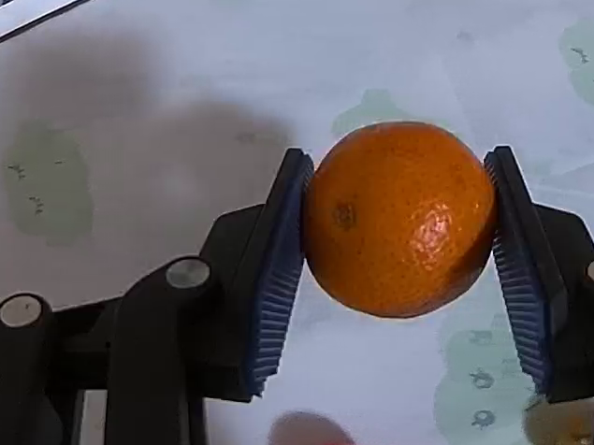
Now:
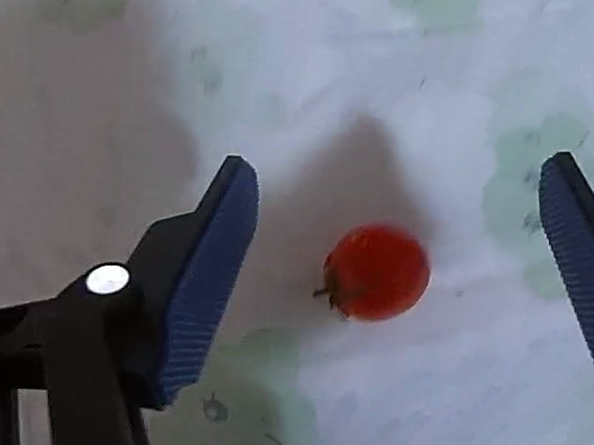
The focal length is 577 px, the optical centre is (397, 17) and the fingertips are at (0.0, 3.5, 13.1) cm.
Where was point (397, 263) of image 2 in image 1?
out of view
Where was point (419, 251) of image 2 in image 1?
out of view
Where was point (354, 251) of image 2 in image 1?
out of view
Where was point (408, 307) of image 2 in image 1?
out of view
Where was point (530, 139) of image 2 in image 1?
[480, 339]
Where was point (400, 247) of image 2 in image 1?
out of view
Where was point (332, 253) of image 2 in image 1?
out of view
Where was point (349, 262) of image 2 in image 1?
out of view
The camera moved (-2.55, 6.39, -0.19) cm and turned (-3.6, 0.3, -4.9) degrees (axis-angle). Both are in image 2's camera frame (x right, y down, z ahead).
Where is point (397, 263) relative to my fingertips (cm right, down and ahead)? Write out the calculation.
In image 1: out of view, so can't triangulate
Depth by eye ≈ 13.7 cm
Right of the camera ≈ 0.0 cm
Down from the camera ≈ 6.3 cm
From the fingertips = (right, down, depth) − fingertips = (0.0, 6.3, 13.7) − (0.0, 3.5, 13.1) = (0.0, 2.8, 0.6) cm
Between the fingers? no
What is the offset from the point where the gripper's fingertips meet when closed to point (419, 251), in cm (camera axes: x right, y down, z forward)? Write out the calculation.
In image 1: out of view, so can't triangulate
Depth by eye ≈ 14.3 cm
Right of the camera ≈ 0.6 cm
Down from the camera ≈ 6.2 cm
From the fingertips = (right, down, depth) − fingertips = (0.6, 6.2, 14.3) − (0.0, 3.5, 13.1) = (0.6, 2.7, 1.2) cm
Between the fingers? no
